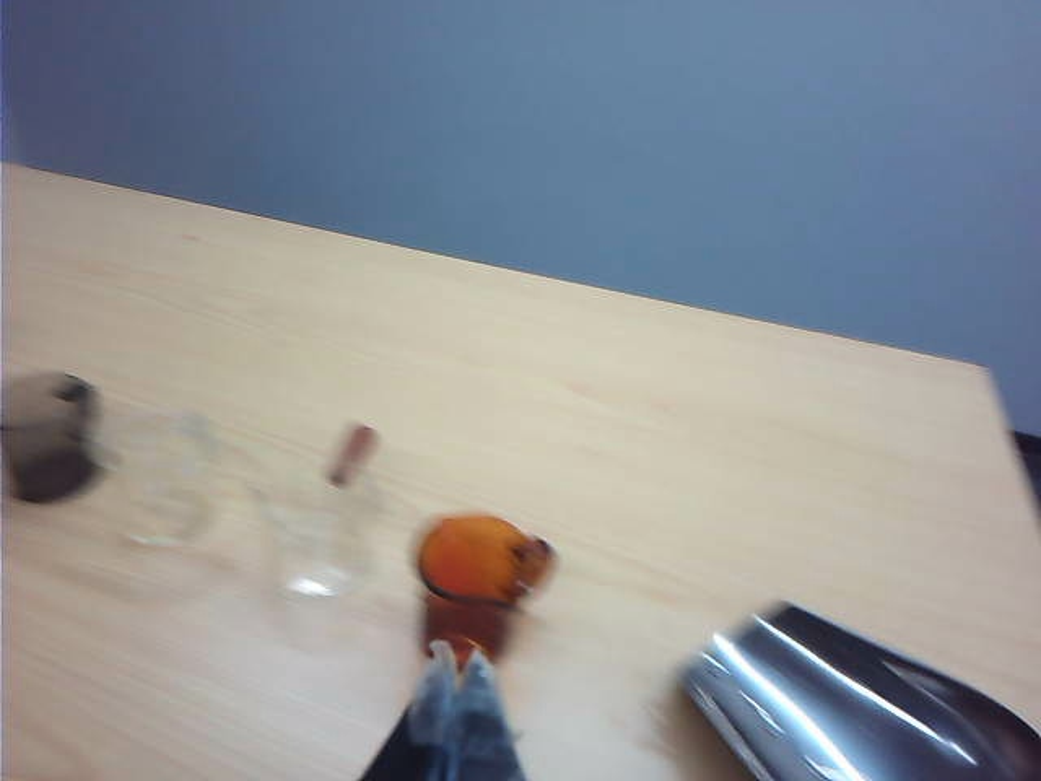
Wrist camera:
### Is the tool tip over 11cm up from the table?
yep

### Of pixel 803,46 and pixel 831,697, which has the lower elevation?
It's pixel 831,697.

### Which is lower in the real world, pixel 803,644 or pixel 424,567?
It's pixel 803,644.

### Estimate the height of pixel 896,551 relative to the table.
Its height is 0.0cm.

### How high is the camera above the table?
The camera is at 33.5cm.

